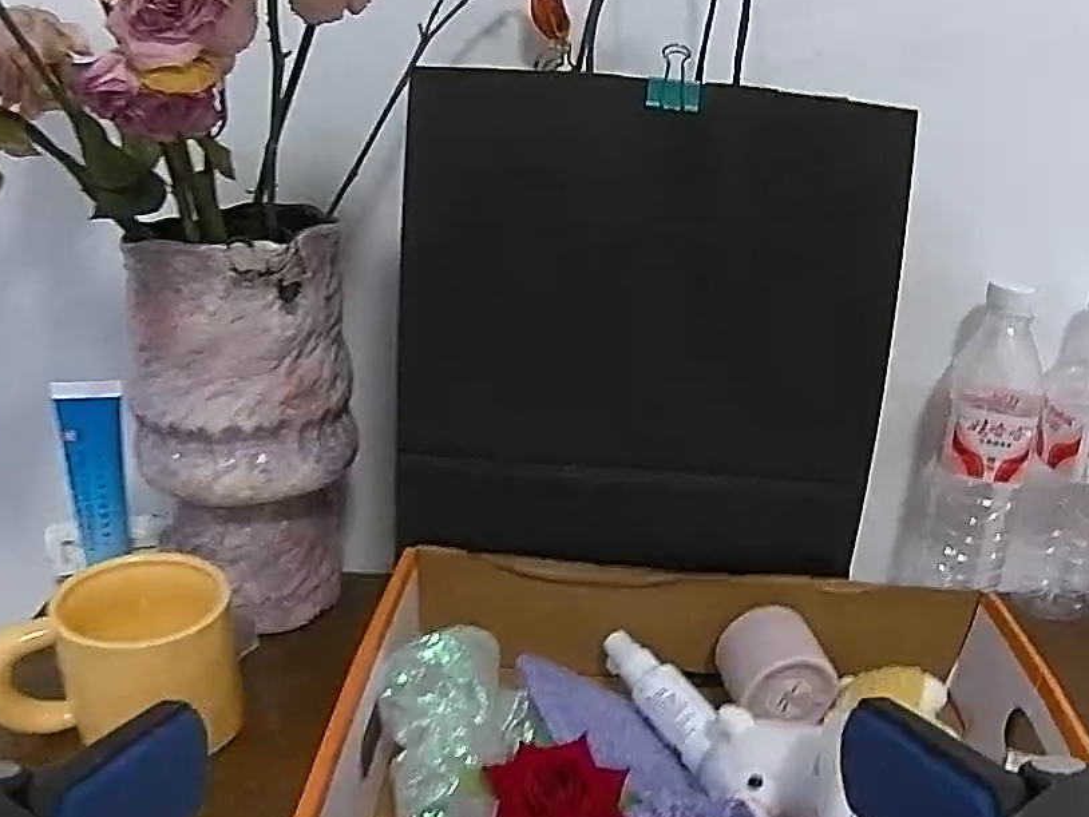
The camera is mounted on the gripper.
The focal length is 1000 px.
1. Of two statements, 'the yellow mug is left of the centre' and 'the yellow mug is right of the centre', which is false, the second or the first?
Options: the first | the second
the second
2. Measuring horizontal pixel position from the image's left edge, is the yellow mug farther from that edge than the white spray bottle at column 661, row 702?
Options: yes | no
no
